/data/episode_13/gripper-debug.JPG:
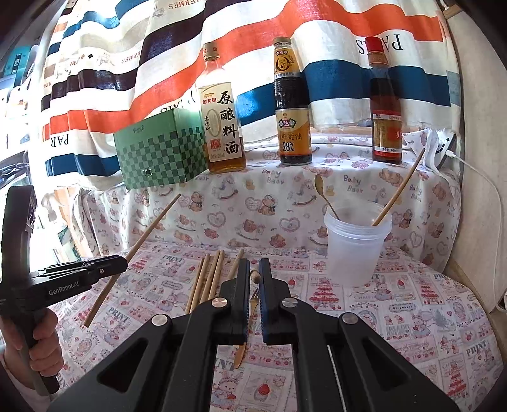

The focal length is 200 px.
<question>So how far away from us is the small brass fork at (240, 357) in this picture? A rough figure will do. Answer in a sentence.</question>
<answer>The small brass fork at (240, 357) is at a depth of 169 millimetres.</answer>
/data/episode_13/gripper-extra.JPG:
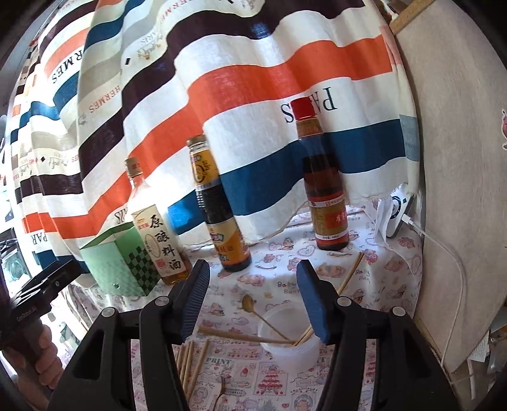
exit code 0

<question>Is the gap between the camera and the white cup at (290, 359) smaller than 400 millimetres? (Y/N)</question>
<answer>Y</answer>
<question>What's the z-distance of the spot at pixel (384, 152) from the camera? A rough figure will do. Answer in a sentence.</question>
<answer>From the viewpoint of this photo, the spot at pixel (384, 152) is 248 millimetres away.</answer>
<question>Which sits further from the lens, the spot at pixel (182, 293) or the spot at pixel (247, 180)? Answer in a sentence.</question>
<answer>Seen from the camera, of the spot at pixel (247, 180) and the spot at pixel (182, 293) the further one is the spot at pixel (247, 180).</answer>
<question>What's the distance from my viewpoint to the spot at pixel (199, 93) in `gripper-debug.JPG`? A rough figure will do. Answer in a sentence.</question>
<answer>The depth of the spot at pixel (199, 93) in `gripper-debug.JPG` is 279 millimetres.</answer>
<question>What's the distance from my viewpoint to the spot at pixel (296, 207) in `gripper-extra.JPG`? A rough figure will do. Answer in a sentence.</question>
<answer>Seen from the camera, the spot at pixel (296, 207) in `gripper-extra.JPG` lies at a depth of 315 millimetres.</answer>
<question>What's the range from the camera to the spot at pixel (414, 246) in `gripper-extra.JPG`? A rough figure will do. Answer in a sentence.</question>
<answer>From the lens, the spot at pixel (414, 246) in `gripper-extra.JPG` is about 242 millimetres away.</answer>
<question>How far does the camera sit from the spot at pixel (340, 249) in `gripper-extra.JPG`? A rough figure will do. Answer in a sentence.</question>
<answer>The estimated depth of the spot at pixel (340, 249) in `gripper-extra.JPG` from the camera is 310 millimetres.</answer>
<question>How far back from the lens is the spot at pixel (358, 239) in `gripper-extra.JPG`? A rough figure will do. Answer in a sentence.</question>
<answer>Looking through the camera, the spot at pixel (358, 239) in `gripper-extra.JPG` is about 318 millimetres away.</answer>
